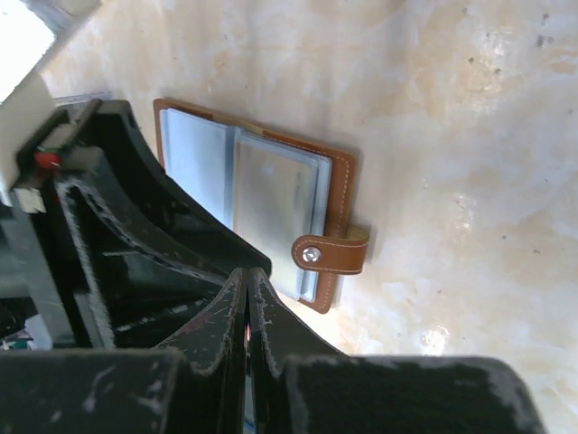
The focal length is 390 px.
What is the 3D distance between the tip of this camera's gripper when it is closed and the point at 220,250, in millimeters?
63

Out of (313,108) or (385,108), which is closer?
(385,108)

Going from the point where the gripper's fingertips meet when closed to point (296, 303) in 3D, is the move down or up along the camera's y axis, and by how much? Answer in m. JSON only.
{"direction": "down", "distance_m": 0.037}

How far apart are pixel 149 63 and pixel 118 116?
0.12m

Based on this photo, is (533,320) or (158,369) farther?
(533,320)

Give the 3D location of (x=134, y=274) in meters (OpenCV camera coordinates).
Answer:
(-0.066, 0.024, 0.160)

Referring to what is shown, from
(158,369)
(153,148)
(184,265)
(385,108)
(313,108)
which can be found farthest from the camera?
(153,148)

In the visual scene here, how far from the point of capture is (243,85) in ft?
0.74

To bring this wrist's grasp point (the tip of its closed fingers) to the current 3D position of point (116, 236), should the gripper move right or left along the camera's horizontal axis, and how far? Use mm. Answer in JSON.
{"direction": "left", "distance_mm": 50}

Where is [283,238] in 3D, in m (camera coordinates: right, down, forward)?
(-0.004, 0.013, 0.235)

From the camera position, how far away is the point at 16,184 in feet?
0.40

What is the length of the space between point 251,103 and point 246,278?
131mm

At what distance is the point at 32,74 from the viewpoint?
0.364 ft

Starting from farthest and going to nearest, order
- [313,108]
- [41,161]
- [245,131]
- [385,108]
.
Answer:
[245,131], [313,108], [385,108], [41,161]

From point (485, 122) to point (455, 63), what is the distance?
2.6cm

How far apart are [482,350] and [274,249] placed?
12.3 cm

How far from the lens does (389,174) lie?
0.634 ft

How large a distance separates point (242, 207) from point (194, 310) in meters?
0.09

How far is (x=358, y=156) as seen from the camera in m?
0.20

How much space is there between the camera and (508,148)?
0.16 m

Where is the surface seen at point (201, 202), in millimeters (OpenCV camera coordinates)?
(-62, -10, 271)

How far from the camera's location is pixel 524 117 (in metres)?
0.15

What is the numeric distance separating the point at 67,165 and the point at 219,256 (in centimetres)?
9.8

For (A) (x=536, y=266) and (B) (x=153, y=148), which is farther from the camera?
(B) (x=153, y=148)

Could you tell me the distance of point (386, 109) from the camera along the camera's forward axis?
0.18m

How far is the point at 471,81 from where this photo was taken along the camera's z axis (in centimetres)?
16.0

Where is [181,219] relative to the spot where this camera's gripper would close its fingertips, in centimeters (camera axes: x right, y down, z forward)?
(-3.9, -2.0, 4.5)
